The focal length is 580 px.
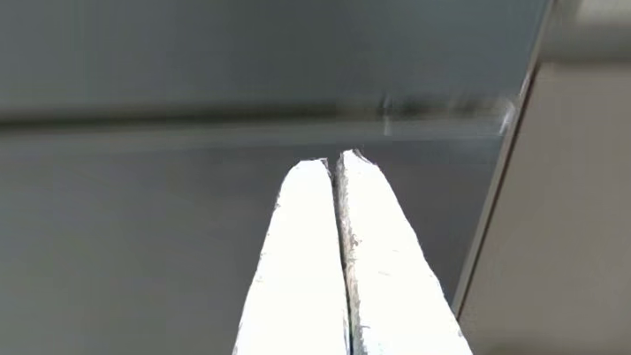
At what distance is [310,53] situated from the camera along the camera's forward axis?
0.744ft

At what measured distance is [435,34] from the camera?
0.23 metres

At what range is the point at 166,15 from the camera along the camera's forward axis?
8.32 inches

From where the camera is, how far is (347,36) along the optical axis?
224 mm

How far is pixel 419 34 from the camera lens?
22.9 centimetres
